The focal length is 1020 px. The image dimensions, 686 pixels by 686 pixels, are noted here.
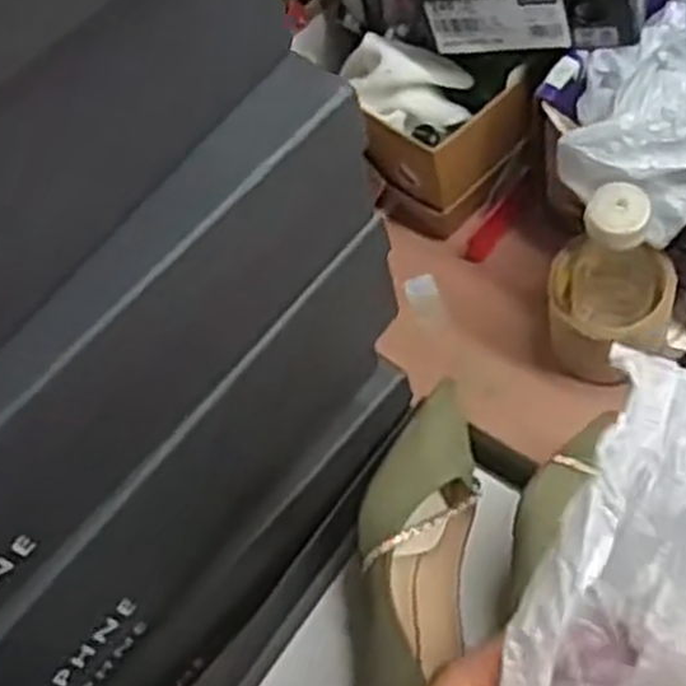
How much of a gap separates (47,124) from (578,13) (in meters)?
0.444

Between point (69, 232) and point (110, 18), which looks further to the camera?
point (69, 232)

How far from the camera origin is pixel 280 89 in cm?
41.8

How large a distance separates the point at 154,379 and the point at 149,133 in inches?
4.05

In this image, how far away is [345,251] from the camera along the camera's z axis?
0.497 m

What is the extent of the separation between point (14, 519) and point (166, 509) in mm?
97

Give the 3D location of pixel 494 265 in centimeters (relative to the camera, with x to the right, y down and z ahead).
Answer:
(12.6, -6.5, 83.0)

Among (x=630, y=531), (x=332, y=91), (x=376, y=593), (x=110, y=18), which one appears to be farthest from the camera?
(x=376, y=593)

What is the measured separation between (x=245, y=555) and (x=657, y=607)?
342mm

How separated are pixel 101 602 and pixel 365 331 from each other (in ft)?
0.617

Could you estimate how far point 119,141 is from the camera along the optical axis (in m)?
0.377

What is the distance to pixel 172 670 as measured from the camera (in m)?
0.667

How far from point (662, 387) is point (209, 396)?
0.201 m

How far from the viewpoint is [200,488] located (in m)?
0.519

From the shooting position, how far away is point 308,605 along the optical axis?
27.75 inches

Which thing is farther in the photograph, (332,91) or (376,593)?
(376,593)

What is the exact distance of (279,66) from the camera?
0.421 meters

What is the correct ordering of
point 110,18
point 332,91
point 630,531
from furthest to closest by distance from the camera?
point 332,91, point 630,531, point 110,18

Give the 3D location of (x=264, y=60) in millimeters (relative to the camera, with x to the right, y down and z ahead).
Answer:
(-31, -115, 415)

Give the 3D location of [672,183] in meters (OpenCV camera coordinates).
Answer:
(0.212, -0.102, 0.629)

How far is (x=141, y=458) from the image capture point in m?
0.458

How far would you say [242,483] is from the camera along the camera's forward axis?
563 mm

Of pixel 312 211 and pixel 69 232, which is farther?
pixel 312 211
